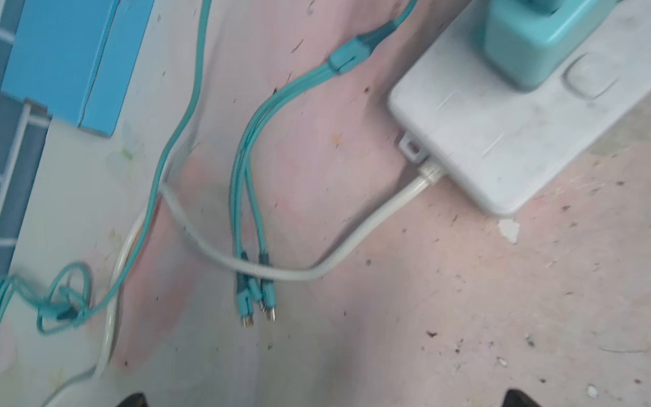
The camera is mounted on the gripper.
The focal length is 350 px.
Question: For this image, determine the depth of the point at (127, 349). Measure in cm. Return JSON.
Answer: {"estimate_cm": 26.3}

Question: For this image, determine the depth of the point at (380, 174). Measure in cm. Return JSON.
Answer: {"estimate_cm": 19.6}

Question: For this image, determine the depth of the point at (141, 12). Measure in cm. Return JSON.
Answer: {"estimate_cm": 27.5}

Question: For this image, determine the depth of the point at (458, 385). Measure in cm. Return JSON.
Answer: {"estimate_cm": 17.6}

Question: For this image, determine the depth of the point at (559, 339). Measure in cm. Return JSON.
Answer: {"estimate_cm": 16.2}

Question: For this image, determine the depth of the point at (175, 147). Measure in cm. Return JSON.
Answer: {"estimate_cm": 26.1}

